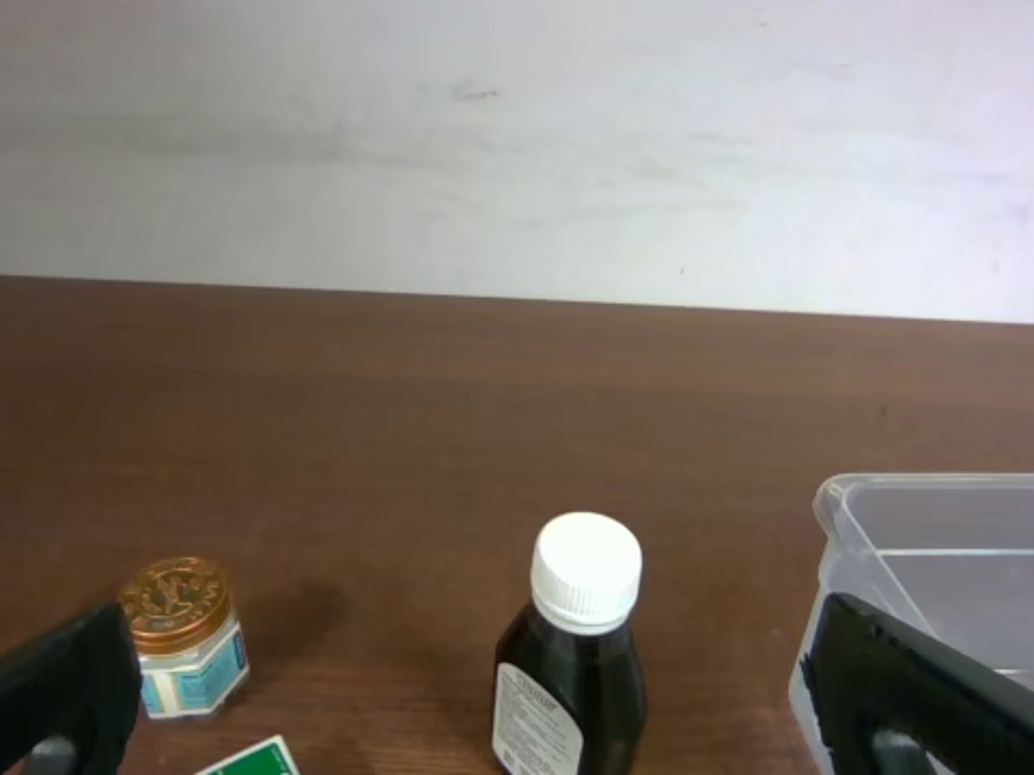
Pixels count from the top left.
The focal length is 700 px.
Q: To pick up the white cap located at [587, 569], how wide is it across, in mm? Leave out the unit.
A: 28
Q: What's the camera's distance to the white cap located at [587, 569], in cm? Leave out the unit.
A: 18.5
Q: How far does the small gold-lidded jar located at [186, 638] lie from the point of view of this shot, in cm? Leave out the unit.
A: 24.1
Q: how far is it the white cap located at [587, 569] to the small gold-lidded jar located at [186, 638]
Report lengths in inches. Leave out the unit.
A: 5.8
